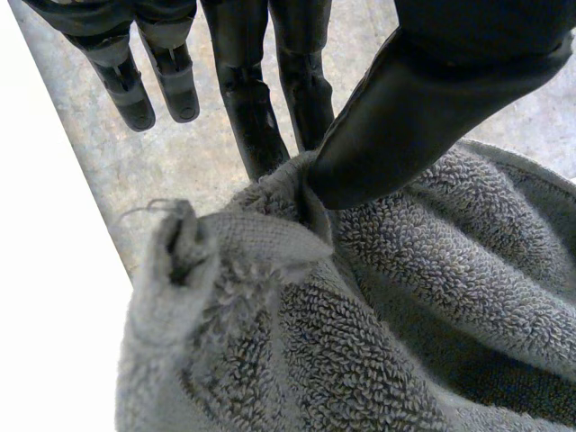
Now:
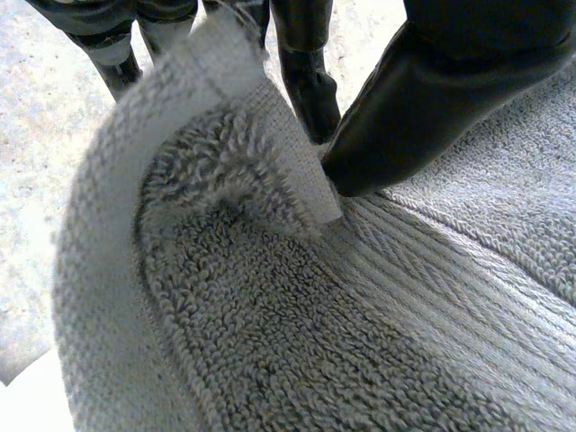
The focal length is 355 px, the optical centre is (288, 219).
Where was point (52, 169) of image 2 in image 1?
[219, 191]
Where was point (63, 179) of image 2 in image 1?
[225, 199]
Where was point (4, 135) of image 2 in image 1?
[194, 161]
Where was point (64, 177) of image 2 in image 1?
[226, 198]
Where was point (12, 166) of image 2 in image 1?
[194, 184]
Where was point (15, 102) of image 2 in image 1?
[207, 138]
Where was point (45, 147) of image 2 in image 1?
[218, 173]
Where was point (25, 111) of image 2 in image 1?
[211, 145]
